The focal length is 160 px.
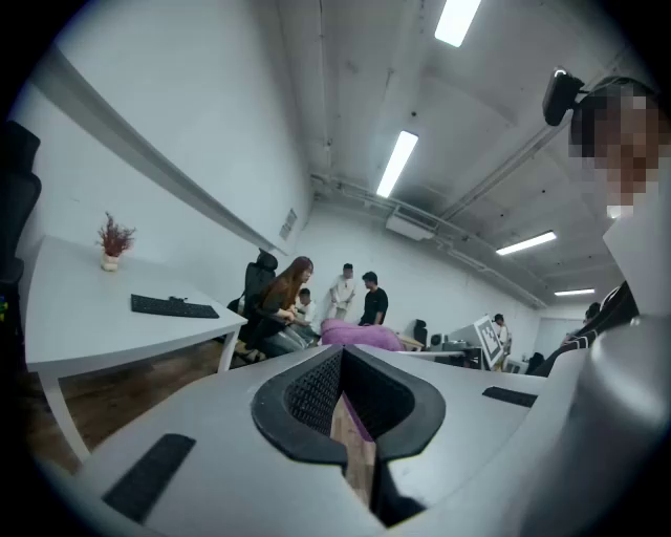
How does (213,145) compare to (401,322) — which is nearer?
(213,145)

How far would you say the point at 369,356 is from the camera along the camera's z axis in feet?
0.294

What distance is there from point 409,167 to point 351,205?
169.3cm

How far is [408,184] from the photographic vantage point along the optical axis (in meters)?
2.534

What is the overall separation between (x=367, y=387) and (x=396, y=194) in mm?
3440

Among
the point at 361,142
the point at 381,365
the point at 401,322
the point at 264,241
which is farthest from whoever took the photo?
the point at 401,322

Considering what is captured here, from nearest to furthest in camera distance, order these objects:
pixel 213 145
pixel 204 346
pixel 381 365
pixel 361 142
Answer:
pixel 381 365, pixel 213 145, pixel 204 346, pixel 361 142

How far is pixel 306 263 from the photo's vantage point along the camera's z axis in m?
1.412

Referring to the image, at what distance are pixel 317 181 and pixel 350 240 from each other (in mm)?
1464

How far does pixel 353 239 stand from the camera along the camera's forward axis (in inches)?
139.03

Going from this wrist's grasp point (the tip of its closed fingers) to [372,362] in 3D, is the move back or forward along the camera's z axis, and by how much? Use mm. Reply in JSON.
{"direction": "back", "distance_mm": 29}

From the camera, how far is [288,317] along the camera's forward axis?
4.298ft

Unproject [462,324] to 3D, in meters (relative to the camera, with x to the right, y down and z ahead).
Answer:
(3.099, 1.404, 3.258)

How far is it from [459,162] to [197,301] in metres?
3.236

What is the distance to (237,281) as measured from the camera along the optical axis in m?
2.145

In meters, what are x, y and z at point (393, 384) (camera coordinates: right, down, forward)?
(0.025, 0.054, 0.062)

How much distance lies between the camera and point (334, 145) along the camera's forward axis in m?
2.139

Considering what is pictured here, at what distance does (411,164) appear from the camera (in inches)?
82.56

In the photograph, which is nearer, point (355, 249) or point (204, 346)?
point (204, 346)

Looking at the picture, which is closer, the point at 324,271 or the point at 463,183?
the point at 463,183

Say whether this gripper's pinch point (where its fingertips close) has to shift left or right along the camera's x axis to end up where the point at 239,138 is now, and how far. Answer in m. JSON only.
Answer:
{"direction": "left", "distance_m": 0.955}

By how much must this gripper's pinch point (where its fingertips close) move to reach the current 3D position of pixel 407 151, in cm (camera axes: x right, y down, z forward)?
(76.5, -138.4, 136.5)

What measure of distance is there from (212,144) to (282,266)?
2.568 meters

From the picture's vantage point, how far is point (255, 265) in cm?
138.1

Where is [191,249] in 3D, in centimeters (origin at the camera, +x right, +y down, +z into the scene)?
(-144.9, -19.3, 121.7)

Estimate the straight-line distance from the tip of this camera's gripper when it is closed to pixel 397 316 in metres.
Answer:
3.557

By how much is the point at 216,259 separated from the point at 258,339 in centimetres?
115.5
